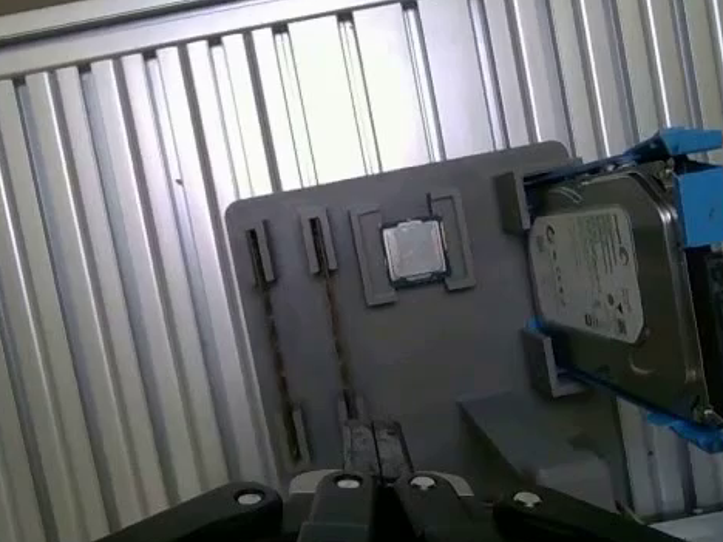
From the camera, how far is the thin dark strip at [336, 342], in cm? about 36.1cm
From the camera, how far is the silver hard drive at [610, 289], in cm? about 27.3cm
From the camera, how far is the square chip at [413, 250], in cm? about 35.2cm
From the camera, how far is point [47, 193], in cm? about 35.9cm
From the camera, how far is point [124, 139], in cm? about 35.6cm
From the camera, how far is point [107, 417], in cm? about 36.5cm
